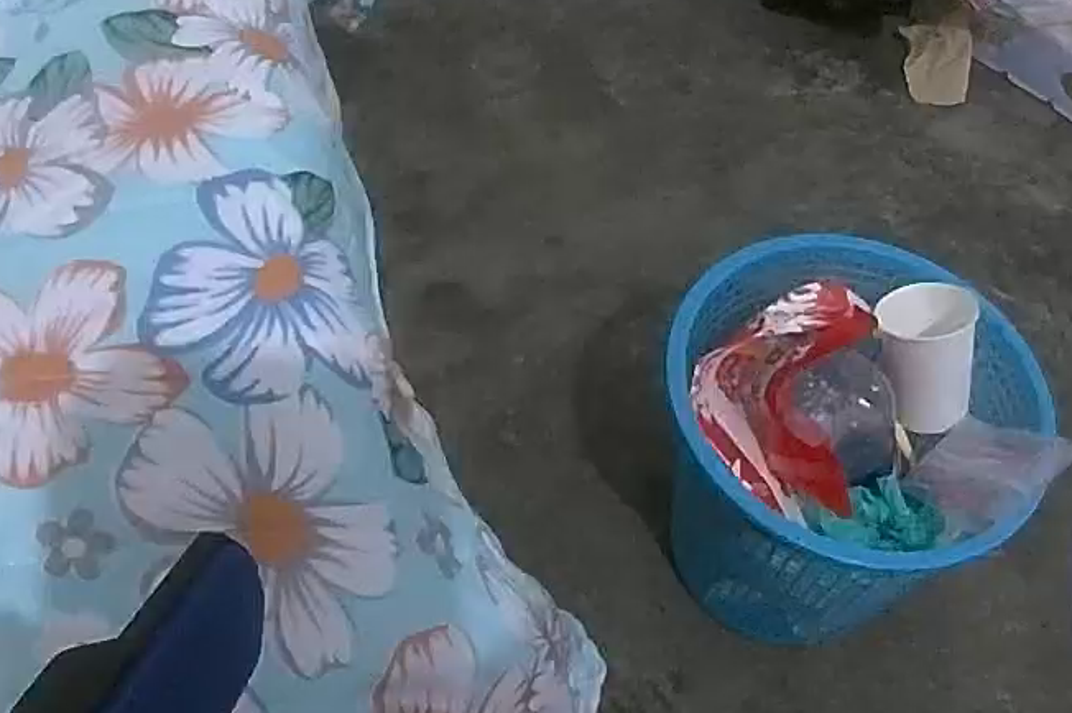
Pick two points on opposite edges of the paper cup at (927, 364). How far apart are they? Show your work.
Physical size ≈ 10.4 cm
Edge pixels: (927, 283), (927, 434)
Apparent size = 434 - 283 = 151 px
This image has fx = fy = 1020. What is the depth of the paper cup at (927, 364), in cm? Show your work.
Distance from the camera = focal length · physical size / apparent size = 1020 · 10.4 / 151 = 70.3 cm
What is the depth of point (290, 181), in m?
0.279
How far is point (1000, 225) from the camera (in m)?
1.079
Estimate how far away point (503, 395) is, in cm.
82.5
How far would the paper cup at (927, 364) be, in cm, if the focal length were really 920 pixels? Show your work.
Distance from the camera = focal length · physical size / apparent size = 920 · 10.4 / 151 = 63.4 cm
